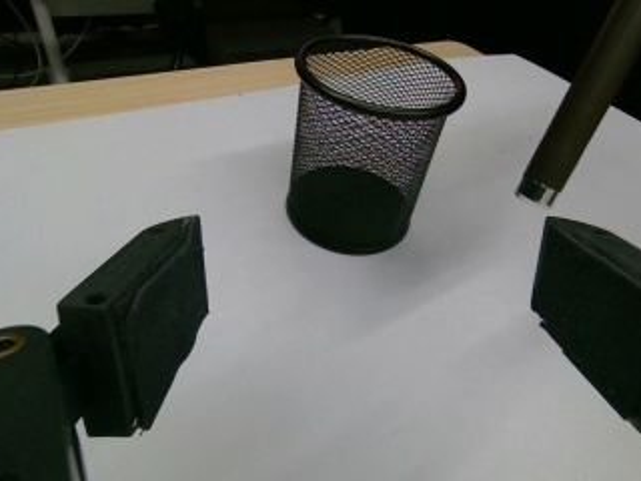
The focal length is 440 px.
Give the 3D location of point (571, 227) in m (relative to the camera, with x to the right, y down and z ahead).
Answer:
(0.055, -0.003, 0.092)

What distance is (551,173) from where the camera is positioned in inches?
7.11

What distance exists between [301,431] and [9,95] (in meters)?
0.38

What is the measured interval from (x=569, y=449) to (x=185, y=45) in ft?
3.62

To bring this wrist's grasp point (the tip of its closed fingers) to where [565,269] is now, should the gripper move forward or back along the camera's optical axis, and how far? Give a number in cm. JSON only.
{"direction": "back", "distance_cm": 2.2}

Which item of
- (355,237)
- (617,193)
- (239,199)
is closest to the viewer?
(355,237)

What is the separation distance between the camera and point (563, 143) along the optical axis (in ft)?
0.58

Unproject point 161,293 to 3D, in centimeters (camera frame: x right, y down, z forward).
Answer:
(-2.9, 1.0, 8.1)

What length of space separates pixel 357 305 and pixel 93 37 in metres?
2.04

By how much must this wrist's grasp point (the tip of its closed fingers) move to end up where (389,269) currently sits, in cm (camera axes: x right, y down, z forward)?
(2.6, 1.5, 15.0)

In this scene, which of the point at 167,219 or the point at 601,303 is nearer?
the point at 601,303

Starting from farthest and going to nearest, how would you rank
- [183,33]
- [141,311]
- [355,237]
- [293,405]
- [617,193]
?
[183,33] → [617,193] → [355,237] → [293,405] → [141,311]

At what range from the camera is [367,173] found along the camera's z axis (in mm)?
224

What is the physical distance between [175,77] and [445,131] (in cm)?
26.7

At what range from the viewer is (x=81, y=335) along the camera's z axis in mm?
69

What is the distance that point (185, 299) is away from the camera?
9.1 cm

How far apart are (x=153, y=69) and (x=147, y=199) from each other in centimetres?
168.6

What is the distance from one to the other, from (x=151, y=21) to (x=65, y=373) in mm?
2214

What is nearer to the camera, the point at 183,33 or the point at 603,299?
the point at 603,299

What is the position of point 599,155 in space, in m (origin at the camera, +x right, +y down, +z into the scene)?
(0.265, -0.081, 0.396)

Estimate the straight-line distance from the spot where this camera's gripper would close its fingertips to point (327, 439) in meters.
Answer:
0.11

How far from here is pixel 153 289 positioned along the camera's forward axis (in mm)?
78

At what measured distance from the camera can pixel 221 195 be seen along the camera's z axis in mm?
289

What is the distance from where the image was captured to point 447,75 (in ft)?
0.78

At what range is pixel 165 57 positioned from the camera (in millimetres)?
1821

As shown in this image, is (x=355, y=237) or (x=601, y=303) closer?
(x=601, y=303)

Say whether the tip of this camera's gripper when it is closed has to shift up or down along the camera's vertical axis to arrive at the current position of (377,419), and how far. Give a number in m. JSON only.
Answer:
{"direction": "down", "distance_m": 0.079}
